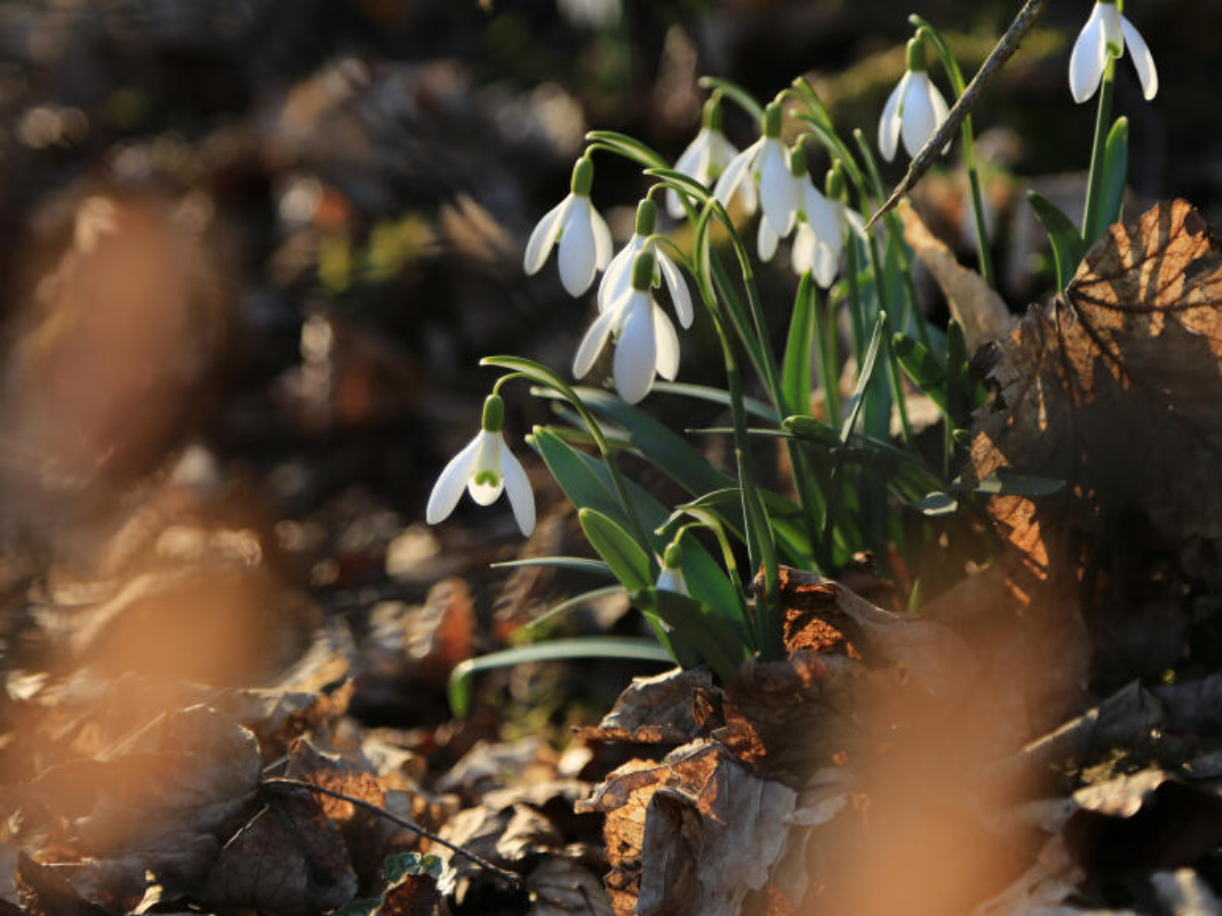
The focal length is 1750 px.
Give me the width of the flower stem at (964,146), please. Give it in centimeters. 0.3 cm
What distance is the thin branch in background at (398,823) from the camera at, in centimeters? 33.4 cm
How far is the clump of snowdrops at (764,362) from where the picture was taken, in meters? 0.353 m
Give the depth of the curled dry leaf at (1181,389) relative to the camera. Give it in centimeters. 31.6 cm
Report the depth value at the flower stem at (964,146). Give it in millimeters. 350 mm
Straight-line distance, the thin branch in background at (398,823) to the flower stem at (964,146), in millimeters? 173 mm
